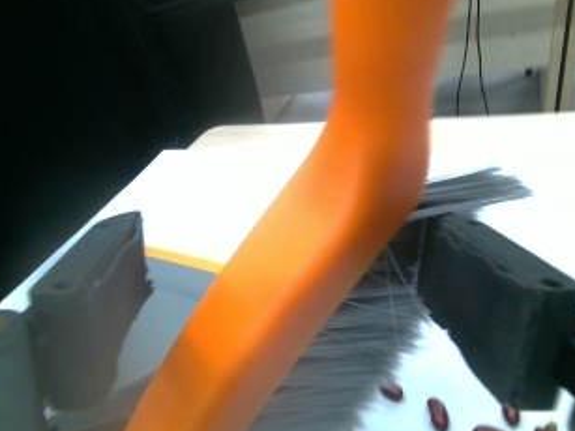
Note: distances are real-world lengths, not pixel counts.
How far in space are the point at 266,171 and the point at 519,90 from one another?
4.460 ft

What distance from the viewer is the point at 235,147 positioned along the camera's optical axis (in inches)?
21.23

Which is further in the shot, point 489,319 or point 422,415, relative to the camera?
point 422,415

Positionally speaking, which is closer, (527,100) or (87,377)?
(87,377)

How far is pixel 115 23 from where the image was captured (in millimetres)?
1173

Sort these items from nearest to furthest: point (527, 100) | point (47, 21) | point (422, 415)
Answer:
point (422, 415)
point (47, 21)
point (527, 100)

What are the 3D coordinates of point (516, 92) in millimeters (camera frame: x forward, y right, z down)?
(1467, 774, -420)

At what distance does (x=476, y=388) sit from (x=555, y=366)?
161 millimetres

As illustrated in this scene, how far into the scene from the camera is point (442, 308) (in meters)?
0.09

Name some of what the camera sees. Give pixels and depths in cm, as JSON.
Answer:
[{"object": "brush", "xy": [317, 231], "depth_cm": 7.6}]

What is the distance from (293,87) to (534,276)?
1637 mm

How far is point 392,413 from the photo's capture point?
0.22 m

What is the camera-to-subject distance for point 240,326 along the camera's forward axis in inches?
2.99

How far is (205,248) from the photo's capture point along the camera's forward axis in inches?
14.26

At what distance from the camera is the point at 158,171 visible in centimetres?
50.8

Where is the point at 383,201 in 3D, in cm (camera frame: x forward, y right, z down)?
(7.7, 1.7, -0.3)

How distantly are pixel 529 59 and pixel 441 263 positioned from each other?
56.22 inches

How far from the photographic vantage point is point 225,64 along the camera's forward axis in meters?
1.22
